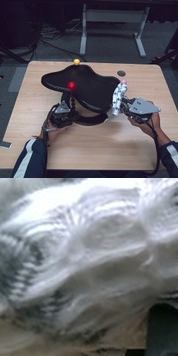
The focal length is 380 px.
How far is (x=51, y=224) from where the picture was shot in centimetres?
8.4

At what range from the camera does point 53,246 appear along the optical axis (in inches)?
3.30

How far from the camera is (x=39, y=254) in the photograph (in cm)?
8.4

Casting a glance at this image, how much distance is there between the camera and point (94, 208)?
83 millimetres

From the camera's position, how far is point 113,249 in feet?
0.27

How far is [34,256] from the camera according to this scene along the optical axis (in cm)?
8.4

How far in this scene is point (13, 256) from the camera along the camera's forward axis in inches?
3.32

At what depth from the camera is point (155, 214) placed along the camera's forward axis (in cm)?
8.1

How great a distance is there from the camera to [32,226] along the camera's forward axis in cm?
8.5
